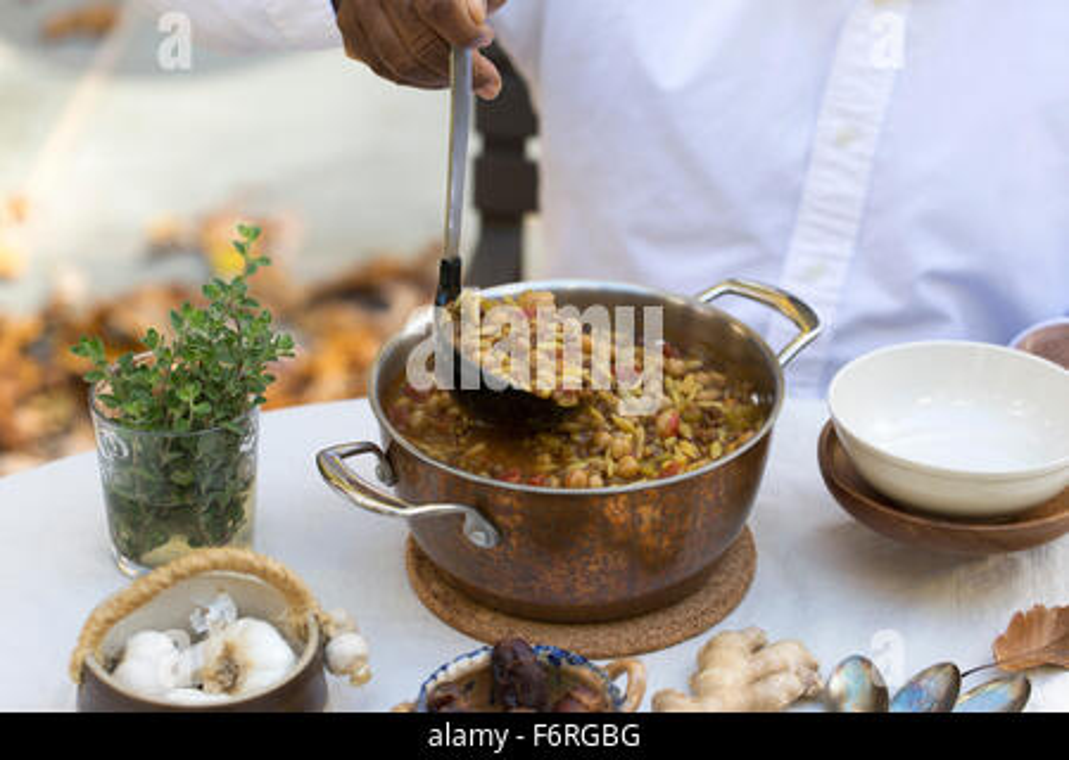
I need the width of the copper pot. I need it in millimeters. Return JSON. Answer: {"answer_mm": 253}
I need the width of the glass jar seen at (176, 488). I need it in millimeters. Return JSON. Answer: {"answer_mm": 89}
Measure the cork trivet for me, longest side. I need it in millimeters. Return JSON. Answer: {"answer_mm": 184}
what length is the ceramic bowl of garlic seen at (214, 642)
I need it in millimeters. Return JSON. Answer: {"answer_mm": 153}
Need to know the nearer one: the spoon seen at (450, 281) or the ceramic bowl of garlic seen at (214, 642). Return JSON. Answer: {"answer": "ceramic bowl of garlic"}
